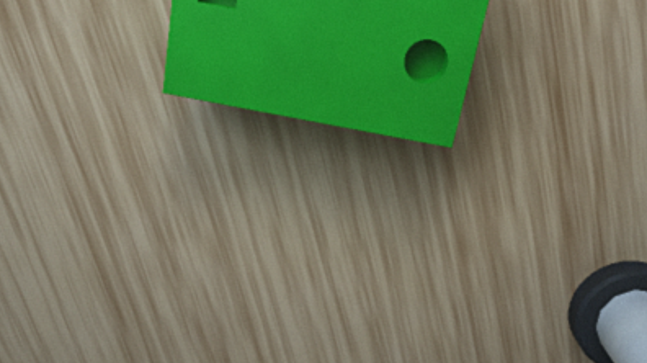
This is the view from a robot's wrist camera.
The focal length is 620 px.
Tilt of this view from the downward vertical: 18 degrees
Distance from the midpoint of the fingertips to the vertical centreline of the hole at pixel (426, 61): 4.3 centimeters
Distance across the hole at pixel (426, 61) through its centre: 2.6 centimeters
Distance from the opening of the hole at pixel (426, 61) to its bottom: 1.7 centimeters
